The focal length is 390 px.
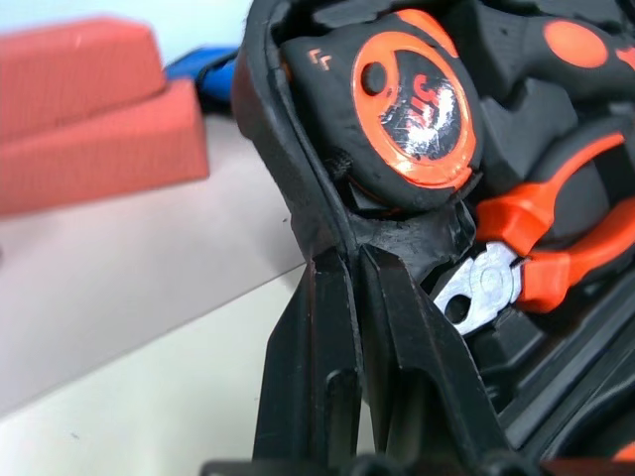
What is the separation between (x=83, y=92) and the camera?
0.824ft

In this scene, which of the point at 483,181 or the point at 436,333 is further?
the point at 483,181

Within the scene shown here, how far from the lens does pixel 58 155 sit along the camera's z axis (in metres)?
0.24

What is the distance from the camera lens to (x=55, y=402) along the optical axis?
152mm

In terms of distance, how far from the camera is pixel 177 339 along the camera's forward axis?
0.17 m

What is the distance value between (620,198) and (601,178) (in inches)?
0.41

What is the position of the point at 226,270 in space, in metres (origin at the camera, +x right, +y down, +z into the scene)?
(-0.046, 0.016, 0.200)

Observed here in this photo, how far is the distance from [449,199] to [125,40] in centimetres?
24.7

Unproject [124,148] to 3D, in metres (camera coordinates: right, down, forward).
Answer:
(-0.125, -0.060, 0.253)

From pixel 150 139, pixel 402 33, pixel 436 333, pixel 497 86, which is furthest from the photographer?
pixel 150 139

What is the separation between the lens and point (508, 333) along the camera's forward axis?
122 mm

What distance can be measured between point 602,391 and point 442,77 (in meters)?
0.10

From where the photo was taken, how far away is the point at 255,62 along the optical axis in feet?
0.29

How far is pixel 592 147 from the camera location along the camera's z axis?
5.36 inches

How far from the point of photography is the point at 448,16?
0.13 meters

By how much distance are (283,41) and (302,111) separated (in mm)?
19

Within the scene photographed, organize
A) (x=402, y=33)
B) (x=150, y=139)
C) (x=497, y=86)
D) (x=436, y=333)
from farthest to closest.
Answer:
(x=150, y=139), (x=497, y=86), (x=402, y=33), (x=436, y=333)

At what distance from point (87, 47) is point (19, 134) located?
0.07 m

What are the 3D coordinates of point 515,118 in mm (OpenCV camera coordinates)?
(66, -40, 128)

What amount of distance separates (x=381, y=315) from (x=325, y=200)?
35 millimetres

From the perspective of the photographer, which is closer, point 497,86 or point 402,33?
point 402,33

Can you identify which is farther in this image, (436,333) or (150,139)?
(150,139)

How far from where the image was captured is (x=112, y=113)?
256 millimetres
